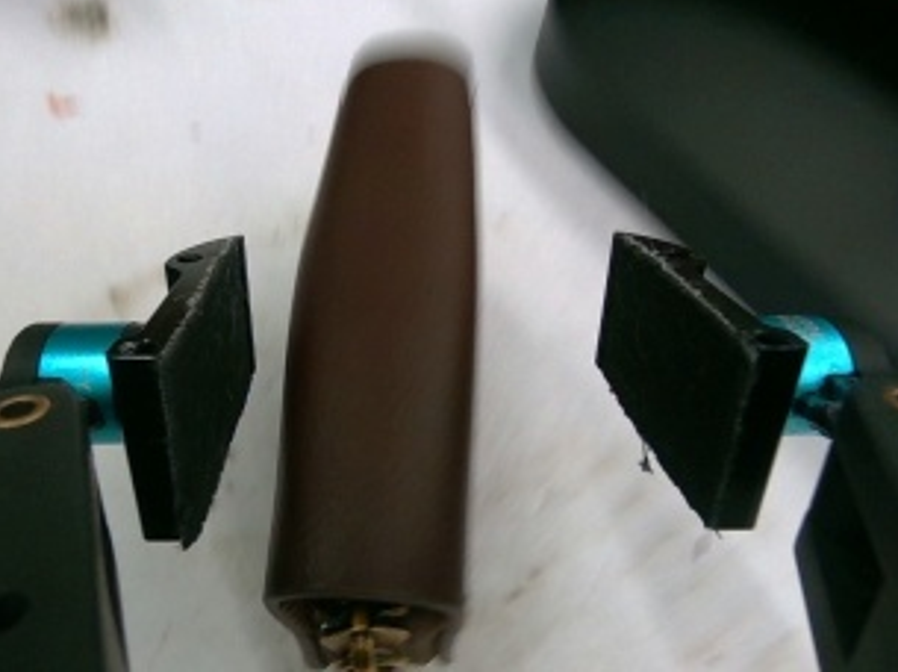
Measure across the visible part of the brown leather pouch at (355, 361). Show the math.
Real span ≈ 3.2 cm
Opposite edges: (290, 357), (472, 369)
Span in pixels = √((472 - 290)² + (369 - 357)²) = 182 px
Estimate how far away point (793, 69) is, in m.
0.27
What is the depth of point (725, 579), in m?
0.16
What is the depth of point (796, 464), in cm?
17.4
